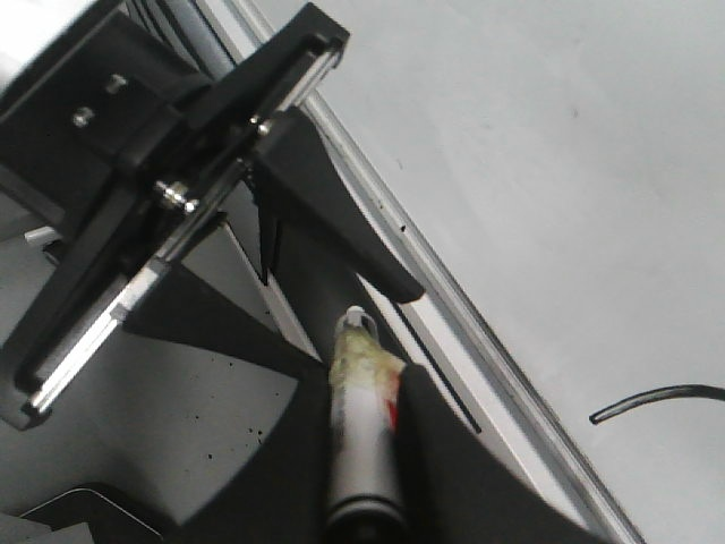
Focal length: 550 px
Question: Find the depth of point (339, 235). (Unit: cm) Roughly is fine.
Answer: Around 17 centimeters

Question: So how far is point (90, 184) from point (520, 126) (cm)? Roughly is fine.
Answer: Around 15 centimeters

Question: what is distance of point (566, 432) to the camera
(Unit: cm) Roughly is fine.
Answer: Around 26 centimeters

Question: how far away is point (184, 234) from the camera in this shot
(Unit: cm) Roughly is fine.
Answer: Around 16 centimeters

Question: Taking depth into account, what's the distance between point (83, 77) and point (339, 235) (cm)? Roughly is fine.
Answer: Around 8 centimeters

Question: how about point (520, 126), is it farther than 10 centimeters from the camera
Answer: Yes

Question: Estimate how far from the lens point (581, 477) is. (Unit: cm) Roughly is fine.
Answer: Around 26 centimeters

